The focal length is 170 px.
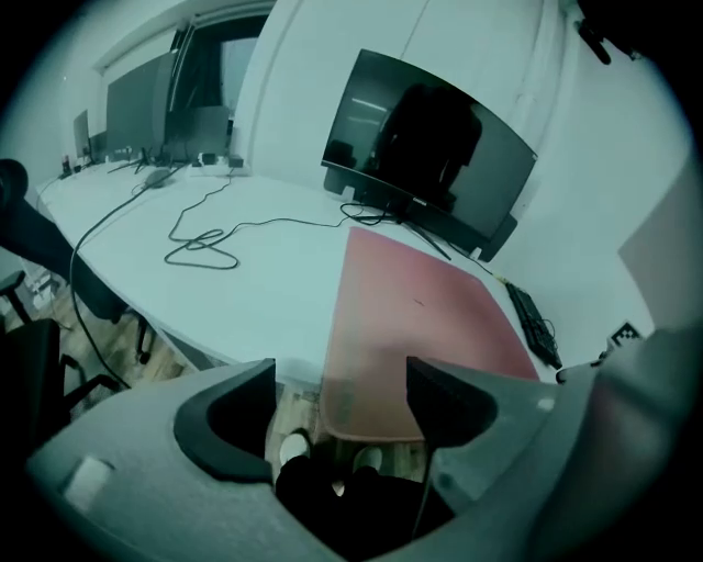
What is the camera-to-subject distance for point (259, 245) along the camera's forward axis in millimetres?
230

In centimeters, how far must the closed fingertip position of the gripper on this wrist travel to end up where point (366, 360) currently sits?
4.6

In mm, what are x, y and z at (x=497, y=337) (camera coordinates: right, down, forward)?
(292, 115, 254)

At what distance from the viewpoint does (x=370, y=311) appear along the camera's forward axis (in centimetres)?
20.0

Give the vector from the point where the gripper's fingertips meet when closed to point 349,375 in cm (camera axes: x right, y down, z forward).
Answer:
(-0.7, 3.0, 2.2)

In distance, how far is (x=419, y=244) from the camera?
47.9cm

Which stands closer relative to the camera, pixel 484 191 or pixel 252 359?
pixel 252 359

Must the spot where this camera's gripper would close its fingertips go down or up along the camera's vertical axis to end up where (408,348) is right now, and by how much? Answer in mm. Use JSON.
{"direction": "down", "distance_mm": 25}

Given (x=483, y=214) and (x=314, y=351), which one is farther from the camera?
(x=483, y=214)

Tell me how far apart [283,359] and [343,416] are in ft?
0.219

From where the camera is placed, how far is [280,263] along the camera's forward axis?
21.5cm

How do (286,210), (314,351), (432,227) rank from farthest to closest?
1. (432,227)
2. (286,210)
3. (314,351)

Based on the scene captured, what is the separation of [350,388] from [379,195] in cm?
58.0

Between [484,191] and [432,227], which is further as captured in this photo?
[432,227]

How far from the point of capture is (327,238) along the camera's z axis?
0.311 metres

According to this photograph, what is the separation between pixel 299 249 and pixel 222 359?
0.606 ft

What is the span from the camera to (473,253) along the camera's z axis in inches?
24.85

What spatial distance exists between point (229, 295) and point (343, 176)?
1.737 feet

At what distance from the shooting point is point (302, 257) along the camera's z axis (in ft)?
0.796

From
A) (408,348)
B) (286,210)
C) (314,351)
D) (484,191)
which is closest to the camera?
(314,351)

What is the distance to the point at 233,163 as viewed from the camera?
0.419 metres

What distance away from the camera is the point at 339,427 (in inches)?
3.86

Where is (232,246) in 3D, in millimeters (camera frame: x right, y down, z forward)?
(-167, -47, 207)

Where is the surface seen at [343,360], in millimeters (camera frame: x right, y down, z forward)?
(-5, 74, 141)

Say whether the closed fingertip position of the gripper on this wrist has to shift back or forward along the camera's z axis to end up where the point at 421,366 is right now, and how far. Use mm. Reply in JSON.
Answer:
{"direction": "back", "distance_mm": 34}

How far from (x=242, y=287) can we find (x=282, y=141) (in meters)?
0.690

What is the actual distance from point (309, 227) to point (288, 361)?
264 mm
